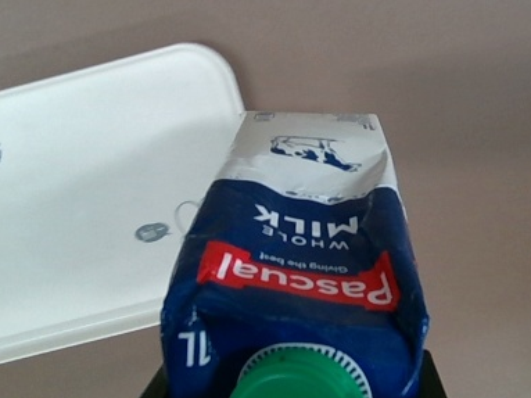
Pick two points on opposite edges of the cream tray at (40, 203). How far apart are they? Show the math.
True size ≈ 22.3 cm
Edge pixels: (39, 81), (105, 338)
Apparent size = sqrt((105 - 39)^2 + (338 - 81)^2) = 265 px
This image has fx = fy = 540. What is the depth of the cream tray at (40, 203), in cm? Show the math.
Depth = focal length * true size / apparent size = 540 * 22.3 / 265 = 45.4 cm
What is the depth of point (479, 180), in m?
0.45
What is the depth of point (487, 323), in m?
0.50
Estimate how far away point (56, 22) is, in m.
0.38
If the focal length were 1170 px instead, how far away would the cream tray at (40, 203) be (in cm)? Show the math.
Depth = focal length * true size / apparent size = 1170 * 22.3 / 265 = 98.5 cm
